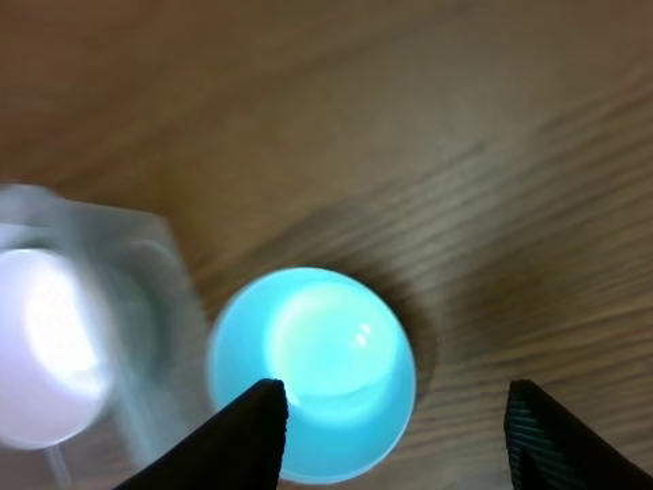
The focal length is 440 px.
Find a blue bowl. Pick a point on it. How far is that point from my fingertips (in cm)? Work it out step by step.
Where the fingertips would meet: pixel (386, 405), depth ≈ 9.5 cm
Blue bowl: pixel (308, 332), depth ≈ 29.9 cm
Ahead = object depth - fingertip depth = 29.9 - 9.5 = 20.4 cm
Right of the fingertips ≈ -5.4 cm
Down from the fingertips ≈ 2.6 cm
Total distance = √(ahead² + right² + down²) = √(20.4² + (-5.4)² + 2.6²) = 21.3 cm
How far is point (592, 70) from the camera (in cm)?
26.9
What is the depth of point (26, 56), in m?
0.352
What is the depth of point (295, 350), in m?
0.300
